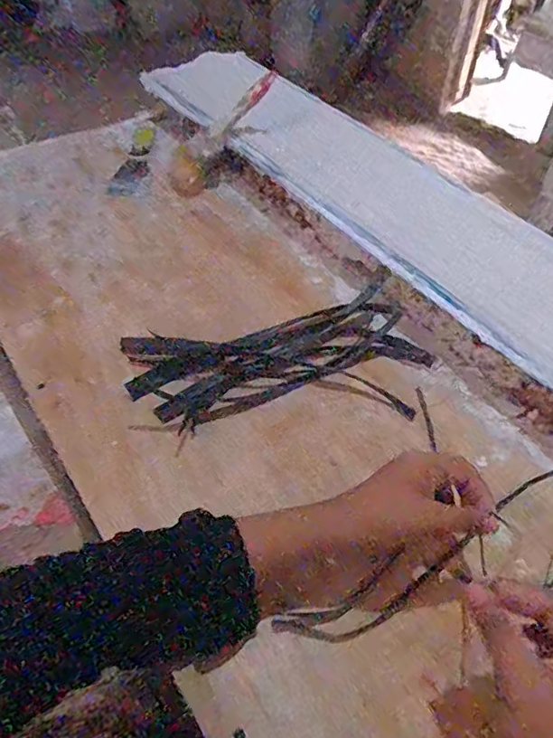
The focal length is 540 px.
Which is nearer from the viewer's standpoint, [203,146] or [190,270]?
[190,270]

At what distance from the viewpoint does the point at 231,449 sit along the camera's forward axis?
50.1 centimetres

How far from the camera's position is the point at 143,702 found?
36.0cm

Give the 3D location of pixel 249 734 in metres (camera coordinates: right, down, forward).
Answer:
(-0.018, 0.247, 0.363)

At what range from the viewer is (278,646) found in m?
0.39

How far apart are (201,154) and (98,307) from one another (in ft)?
1.02

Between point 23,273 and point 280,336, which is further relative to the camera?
point 23,273

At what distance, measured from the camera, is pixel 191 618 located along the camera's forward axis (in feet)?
1.28

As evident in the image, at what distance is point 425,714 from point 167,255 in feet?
1.85

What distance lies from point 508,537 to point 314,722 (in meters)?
0.21

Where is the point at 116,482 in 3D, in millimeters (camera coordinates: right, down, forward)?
(-144, 102, 482)

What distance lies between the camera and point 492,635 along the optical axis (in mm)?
395

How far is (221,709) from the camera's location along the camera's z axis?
1.209 feet

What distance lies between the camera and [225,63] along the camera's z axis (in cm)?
97.2

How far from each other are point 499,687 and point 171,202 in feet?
2.23

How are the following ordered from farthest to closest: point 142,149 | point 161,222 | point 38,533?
point 142,149 > point 161,222 > point 38,533

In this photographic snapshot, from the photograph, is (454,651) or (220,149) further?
(220,149)

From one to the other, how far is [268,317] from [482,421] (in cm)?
26.2

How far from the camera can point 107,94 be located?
2.812ft

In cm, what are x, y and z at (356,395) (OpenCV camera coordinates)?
(8.1, 2.7, 54.4)

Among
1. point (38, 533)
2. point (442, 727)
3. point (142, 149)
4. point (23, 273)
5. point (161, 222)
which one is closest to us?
point (442, 727)

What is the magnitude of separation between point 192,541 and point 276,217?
469mm

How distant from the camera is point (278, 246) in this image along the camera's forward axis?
700 mm
